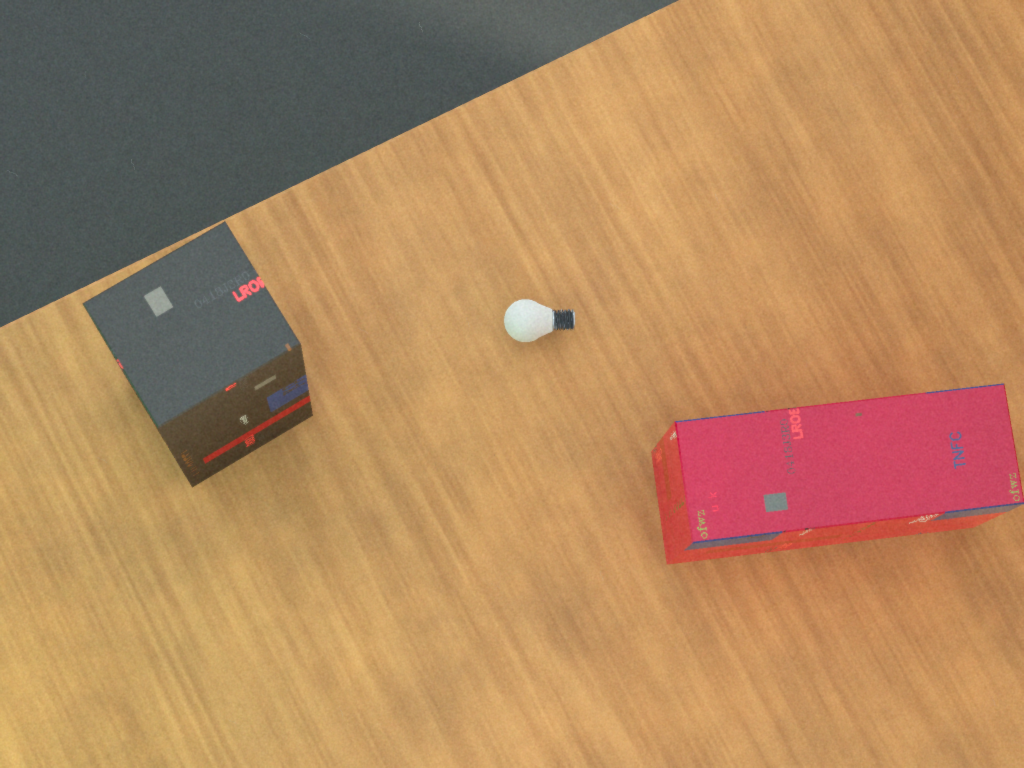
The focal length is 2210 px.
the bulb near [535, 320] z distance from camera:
116 cm
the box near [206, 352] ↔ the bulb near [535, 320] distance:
23 cm
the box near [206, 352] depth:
98 cm
